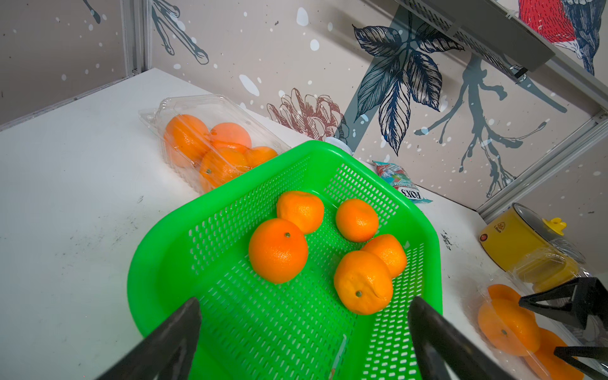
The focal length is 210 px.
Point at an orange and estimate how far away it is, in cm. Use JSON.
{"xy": [277, 243], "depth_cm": 25.3}
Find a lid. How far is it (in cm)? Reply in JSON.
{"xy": [547, 228], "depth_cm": 52.5}
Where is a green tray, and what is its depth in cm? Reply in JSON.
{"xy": [277, 331], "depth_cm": 24.4}
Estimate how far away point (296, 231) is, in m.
0.279
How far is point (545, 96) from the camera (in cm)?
58.7
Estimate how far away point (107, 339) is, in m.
0.188
